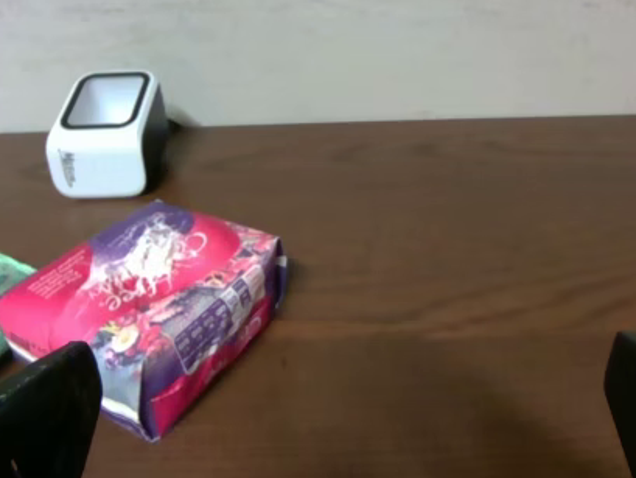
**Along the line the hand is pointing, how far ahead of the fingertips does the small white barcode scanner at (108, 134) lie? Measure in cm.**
35.4cm

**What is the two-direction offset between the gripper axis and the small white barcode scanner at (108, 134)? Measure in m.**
Left: 0.210m, then down: 0.060m

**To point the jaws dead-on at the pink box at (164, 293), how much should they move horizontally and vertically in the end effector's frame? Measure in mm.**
Left: 101mm, then down: 92mm

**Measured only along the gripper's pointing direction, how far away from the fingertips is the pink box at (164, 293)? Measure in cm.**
16.1cm

